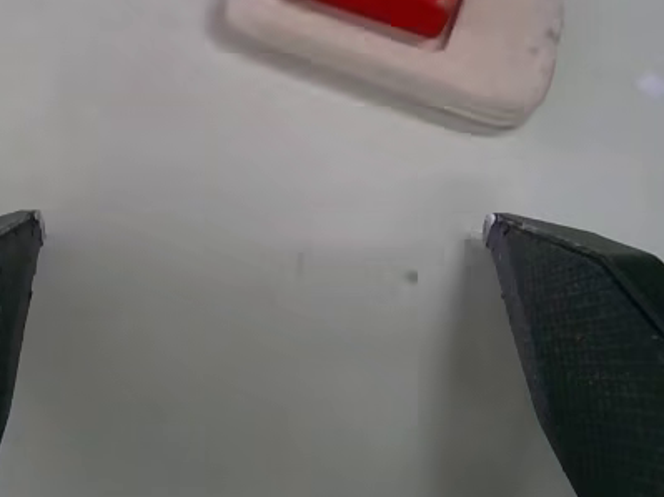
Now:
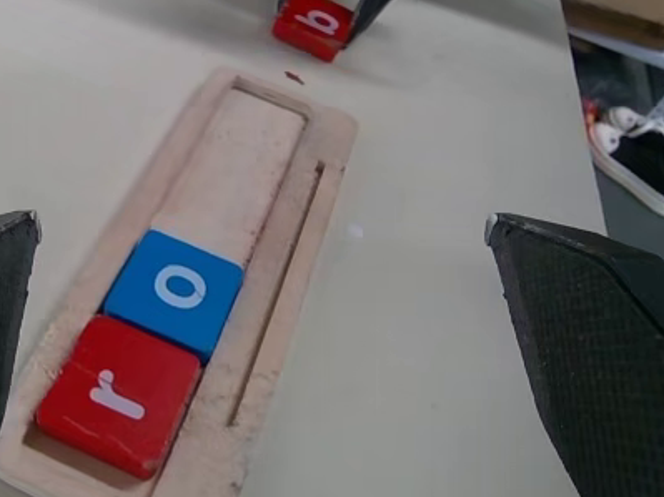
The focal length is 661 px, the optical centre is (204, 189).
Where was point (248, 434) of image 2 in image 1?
out of view
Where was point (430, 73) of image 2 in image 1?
out of view
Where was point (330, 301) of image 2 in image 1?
out of view
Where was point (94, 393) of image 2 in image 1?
out of view
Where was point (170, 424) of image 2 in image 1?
out of view
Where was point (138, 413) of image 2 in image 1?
out of view
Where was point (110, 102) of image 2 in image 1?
out of view
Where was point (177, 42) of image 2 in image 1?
out of view
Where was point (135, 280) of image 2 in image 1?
out of view
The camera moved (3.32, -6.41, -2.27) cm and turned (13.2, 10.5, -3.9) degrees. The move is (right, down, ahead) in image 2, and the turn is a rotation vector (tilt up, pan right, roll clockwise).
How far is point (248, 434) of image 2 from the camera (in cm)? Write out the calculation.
Match in image 1: out of view, so can't triangulate
Depth by eye ≈ 16.1 cm
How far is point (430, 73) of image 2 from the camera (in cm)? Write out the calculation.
Match in image 1: out of view, so can't triangulate
Depth by eye ≈ 29.2 cm
